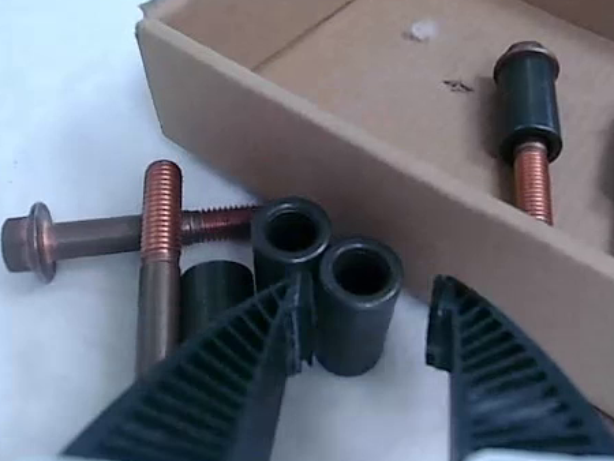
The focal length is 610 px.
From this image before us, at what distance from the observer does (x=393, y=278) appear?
13.2cm

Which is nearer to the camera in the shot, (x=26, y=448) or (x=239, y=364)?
(x=239, y=364)

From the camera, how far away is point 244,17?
0.194 m

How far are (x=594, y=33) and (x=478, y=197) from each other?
0.143m

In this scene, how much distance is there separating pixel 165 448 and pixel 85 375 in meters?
0.078

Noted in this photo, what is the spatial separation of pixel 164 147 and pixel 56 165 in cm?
3.2

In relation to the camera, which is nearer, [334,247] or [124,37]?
[334,247]

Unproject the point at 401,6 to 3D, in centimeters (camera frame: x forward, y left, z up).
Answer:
(23.6, -3.7, 8.9)

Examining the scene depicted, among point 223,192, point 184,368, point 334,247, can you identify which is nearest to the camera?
point 184,368

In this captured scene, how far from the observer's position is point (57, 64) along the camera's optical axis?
0.218m

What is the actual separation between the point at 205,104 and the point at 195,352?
0.086 m

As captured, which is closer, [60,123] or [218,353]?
[218,353]

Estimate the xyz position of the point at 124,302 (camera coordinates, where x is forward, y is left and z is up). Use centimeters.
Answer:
(16.7, 4.7, -1.9)

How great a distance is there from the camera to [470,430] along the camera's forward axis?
0.281ft

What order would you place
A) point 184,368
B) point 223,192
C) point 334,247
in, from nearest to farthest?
point 184,368
point 334,247
point 223,192

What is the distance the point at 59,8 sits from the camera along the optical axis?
0.237 meters

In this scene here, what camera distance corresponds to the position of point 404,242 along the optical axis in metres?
0.153

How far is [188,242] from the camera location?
6.89 inches

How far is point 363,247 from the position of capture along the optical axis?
13.7cm

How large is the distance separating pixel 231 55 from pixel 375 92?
5.0 cm

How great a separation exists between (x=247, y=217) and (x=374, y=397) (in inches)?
2.36

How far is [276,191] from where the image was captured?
177mm

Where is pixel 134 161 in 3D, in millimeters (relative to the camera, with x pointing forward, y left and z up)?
(194, 53, 21)
